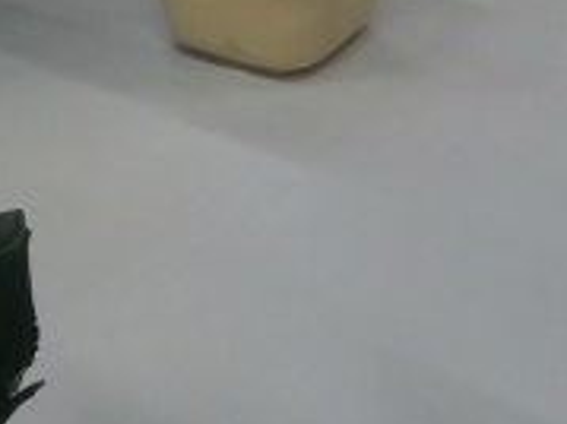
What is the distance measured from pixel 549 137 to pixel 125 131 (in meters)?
0.165

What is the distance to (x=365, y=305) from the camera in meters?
0.200

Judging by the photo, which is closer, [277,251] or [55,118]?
[277,251]

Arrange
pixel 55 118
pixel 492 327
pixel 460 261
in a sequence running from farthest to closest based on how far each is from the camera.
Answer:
pixel 55 118 > pixel 460 261 > pixel 492 327

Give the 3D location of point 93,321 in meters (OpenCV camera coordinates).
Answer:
(-0.055, 0.031, 0.196)

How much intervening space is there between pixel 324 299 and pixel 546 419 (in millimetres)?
66

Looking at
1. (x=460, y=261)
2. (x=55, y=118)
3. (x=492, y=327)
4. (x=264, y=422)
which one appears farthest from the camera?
(x=55, y=118)

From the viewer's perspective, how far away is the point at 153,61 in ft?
1.037

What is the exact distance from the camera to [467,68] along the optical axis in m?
0.311

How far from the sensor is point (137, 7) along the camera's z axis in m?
0.365

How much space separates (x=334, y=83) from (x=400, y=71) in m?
0.033

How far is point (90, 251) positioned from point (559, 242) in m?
0.149

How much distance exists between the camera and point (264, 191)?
24.2cm

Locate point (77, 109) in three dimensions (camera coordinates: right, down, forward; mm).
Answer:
(-86, -43, 285)

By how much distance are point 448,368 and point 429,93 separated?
0.472 feet

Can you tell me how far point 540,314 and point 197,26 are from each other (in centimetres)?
18.8

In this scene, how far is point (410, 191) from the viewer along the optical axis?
24.2 cm

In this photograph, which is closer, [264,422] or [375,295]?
[264,422]

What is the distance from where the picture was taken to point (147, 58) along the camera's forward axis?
320 mm

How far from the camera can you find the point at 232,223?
22.8 cm

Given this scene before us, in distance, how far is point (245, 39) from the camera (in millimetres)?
292

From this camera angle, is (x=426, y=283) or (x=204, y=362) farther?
(x=426, y=283)

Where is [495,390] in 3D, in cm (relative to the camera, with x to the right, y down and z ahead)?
(5.4, 4.6, 17.9)
